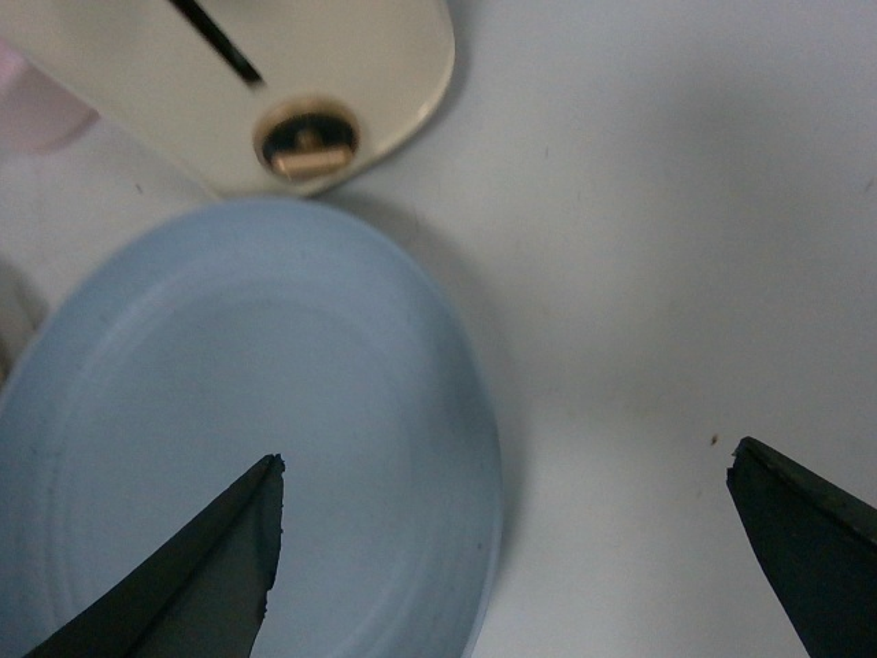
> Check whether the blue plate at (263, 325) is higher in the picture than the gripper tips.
yes
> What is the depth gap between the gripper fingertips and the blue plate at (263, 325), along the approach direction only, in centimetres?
13.3
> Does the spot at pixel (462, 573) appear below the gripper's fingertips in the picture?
yes
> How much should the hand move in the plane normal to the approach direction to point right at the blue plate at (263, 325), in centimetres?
8.5 to the left; 4.6 down
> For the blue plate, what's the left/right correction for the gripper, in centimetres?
8.5 to the left
